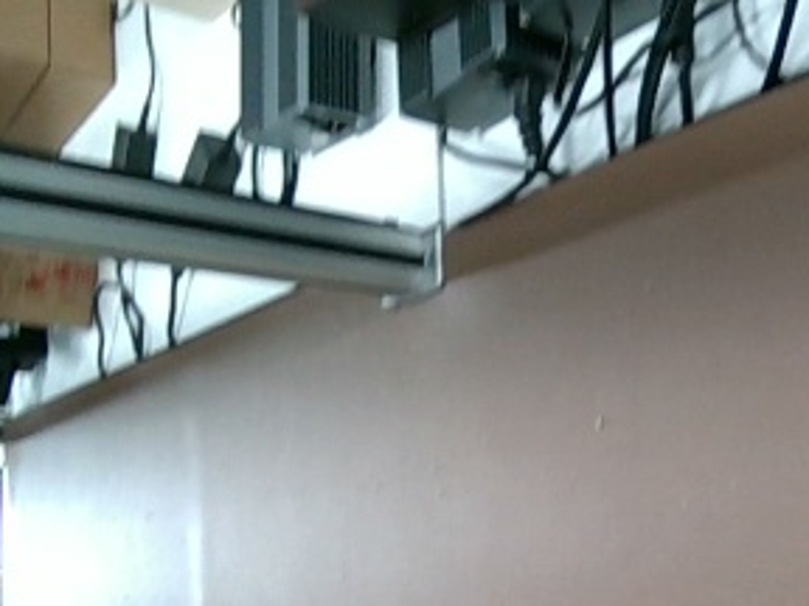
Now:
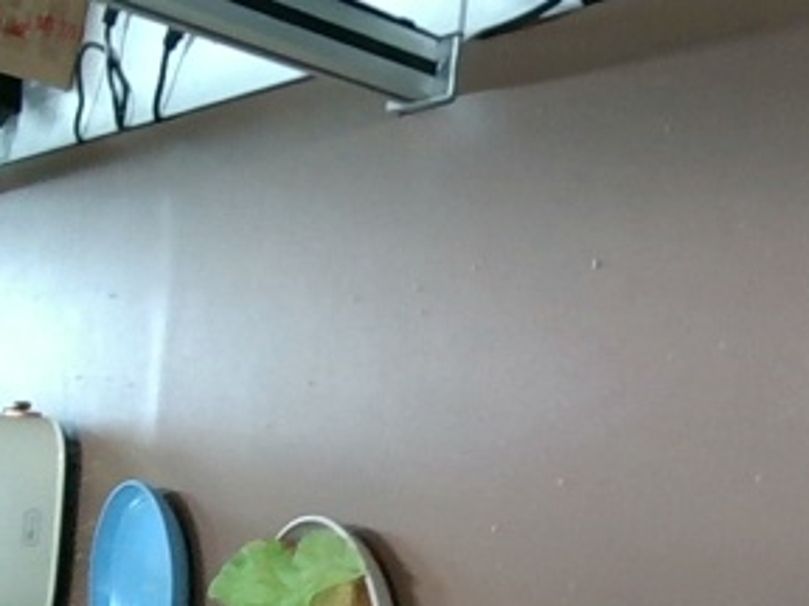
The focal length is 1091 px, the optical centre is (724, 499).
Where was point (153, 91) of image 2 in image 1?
[165, 318]
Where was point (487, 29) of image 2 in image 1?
[465, 217]
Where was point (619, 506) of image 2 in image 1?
out of view
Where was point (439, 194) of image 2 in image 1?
[443, 378]
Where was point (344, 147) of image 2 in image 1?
[348, 345]
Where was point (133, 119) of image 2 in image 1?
[150, 347]
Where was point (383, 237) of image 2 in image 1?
[395, 425]
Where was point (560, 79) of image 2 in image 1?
[540, 254]
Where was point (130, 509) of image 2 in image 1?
out of view
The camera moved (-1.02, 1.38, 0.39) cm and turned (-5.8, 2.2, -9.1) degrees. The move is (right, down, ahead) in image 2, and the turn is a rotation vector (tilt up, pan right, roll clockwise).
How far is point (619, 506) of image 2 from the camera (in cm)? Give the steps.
In image 1: out of view, so can't triangulate
Depth ≈ 59.5 cm
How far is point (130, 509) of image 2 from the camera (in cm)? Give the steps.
In image 1: out of view, so can't triangulate
Depth ≈ 101.3 cm
